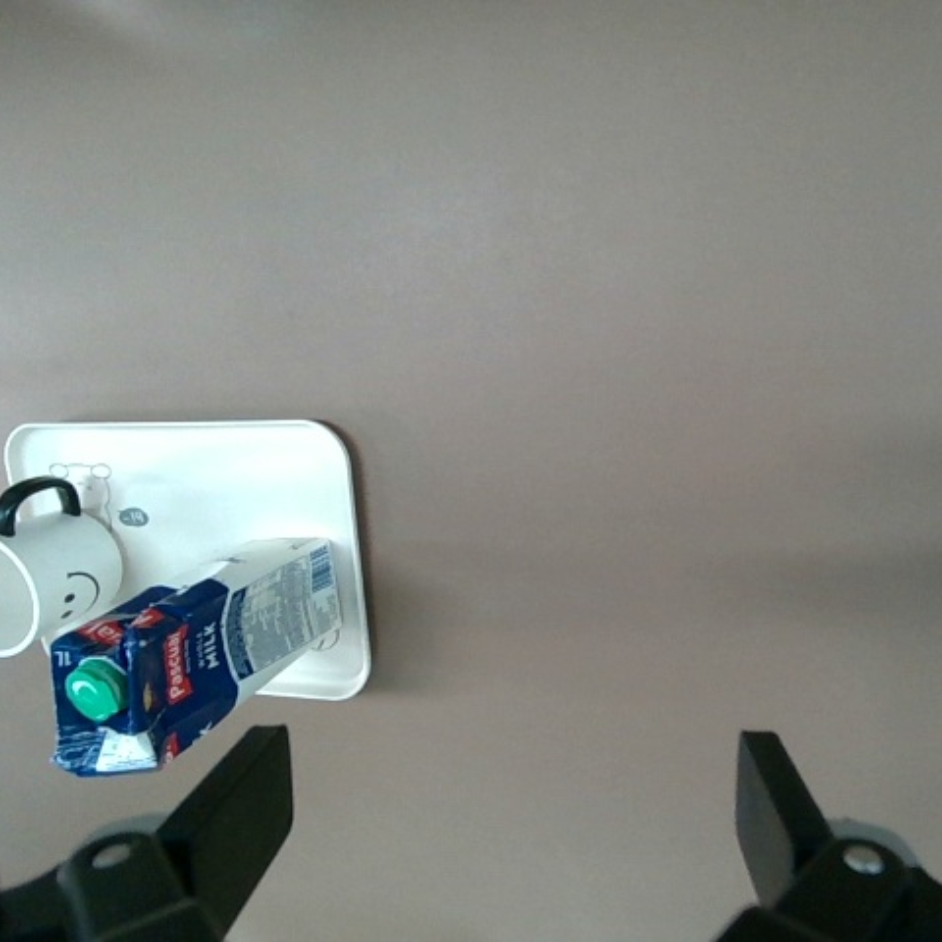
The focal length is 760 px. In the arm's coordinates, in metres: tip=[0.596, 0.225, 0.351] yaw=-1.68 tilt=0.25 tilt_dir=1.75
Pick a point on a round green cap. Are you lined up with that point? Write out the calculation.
Round green cap: pixel (99, 681)
Going straight down, the gripper lands at: (676, 466)
Offset right in the image ≈ -0.277 m
Offset up in the image ≈ -0.086 m
Image right, in the arm's axes = (cos(yaw), sin(yaw)) = (cos(-1.68), sin(-1.68)) = (-0.109, -0.994)
Image up, in the arm's axes = (-sin(yaw), cos(yaw)) = (0.994, -0.109)
Move = offset right * image right + offset up * image up = -0.277 * (-0.109, -0.994) + (-0.086) * (0.994, -0.109) = (-0.055, 0.285) m
New position = tip + move = (0.596, 0.225) + (-0.055, 0.285) = (0.541, 0.510) m
Distance to move = sqrt((-0.055)^2 + 0.285^2) = 0.290 m
Lined up (within 0.02 m)? 0.290 >= 0.02, so no
